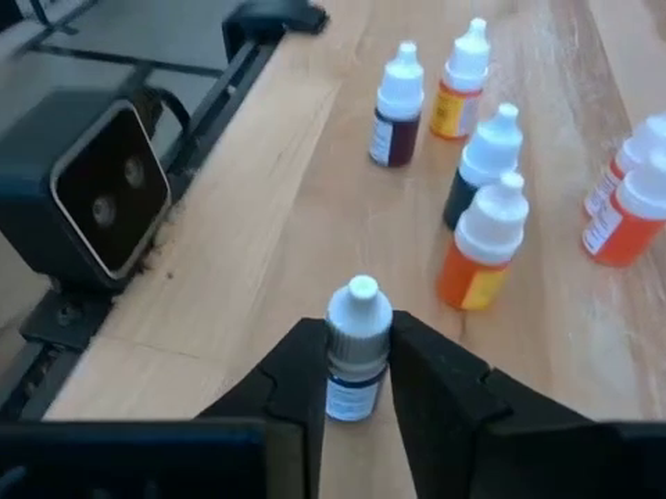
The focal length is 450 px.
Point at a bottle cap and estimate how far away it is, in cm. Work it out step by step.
Pixel: (401, 89)
Edges: (400, 45), (400, 118)
Span in pixels = 118 - 45 = 73 px
Physical span ~ 2.6 cm
Depth = focal length * physical span / span in pixels = 450 * 2.6 / 73 = 16.0 cm
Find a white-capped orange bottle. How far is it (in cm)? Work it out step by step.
Pixel: (487, 236)
Edges: (455, 229), (515, 251)
Span in pixels = sqrt((515 - 455)**2 + (251 - 229)**2) = 64 px
Physical span ~ 1.7 cm
Depth = focal length * physical span / span in pixels = 450 * 1.7 / 64 = 12.0 cm
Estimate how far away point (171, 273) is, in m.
0.15
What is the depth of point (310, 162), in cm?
19.2
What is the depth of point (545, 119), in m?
0.21
